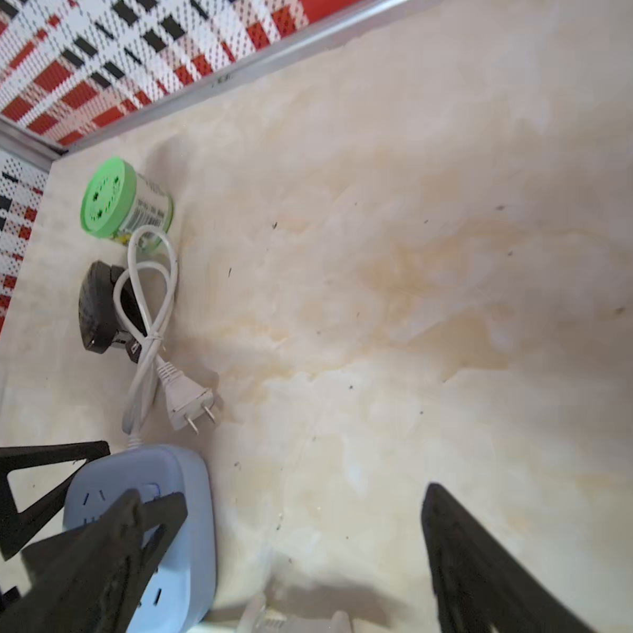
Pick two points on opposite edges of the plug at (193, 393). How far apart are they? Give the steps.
Real span: about 3.3 cm
Opposite edges: (166, 400), (210, 389)
Span in the image = sqrt((210 - 166)^2 + (400 - 389)^2) = 45 px
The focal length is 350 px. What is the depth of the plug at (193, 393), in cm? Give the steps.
Distance from the camera = focal length * real span / span in the image = 350 * 3.3 / 45 = 25.7 cm
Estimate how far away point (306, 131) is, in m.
0.260
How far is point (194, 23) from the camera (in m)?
0.349
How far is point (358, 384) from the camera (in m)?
0.192
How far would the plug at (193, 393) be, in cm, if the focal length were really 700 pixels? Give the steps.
Distance from the camera = focal length * real span / span in the image = 700 * 3.3 / 45 = 51.3 cm
